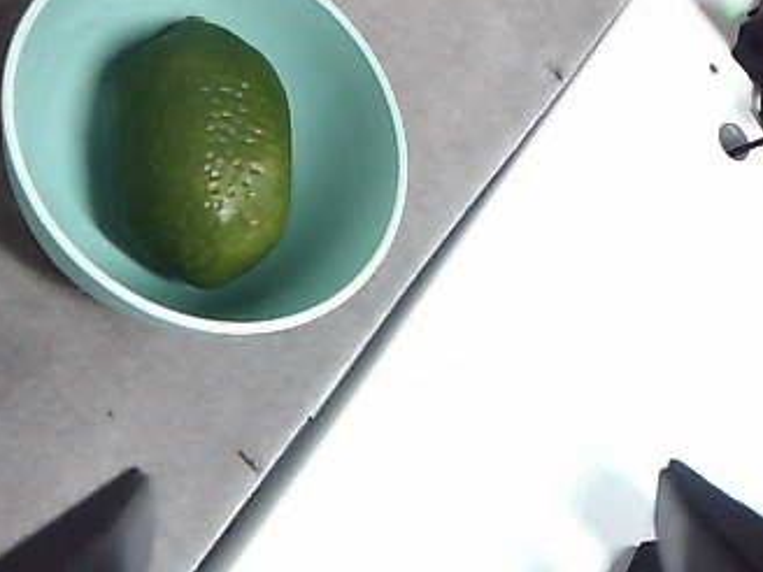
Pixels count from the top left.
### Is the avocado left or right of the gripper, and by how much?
6.2 cm to the left.

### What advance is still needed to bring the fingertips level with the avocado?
I'd say 18.2 cm.

